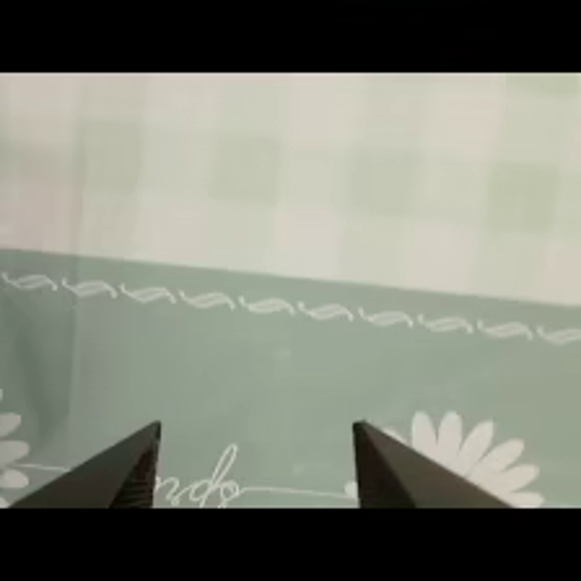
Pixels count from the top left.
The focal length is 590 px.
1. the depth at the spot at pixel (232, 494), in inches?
About 14.6in.
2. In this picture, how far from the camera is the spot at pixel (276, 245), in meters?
About 0.350m.
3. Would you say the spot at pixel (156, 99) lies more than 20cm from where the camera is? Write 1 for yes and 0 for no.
1
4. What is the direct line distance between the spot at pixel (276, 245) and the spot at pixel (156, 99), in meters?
About 0.107m.
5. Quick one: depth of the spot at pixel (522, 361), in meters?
About 0.358m.
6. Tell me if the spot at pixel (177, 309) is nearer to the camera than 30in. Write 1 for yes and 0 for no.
1
